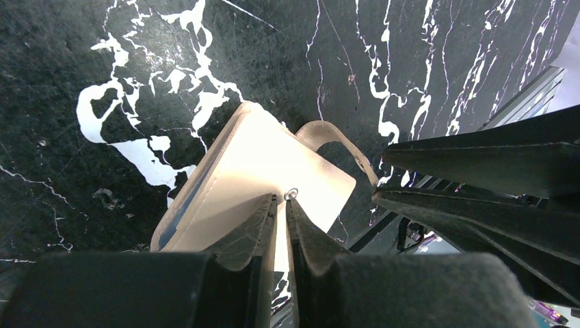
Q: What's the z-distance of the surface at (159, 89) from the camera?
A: About 10.5 centimeters.
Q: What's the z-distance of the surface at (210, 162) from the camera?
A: About 12.7 centimeters.
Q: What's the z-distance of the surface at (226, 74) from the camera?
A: About 11.9 centimeters.
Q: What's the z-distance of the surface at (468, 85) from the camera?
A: About 27.1 centimeters.
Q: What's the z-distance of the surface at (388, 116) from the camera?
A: About 21.0 centimeters.
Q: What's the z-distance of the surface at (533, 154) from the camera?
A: About 10.2 centimeters.
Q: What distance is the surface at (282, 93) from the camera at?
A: About 14.1 centimeters.
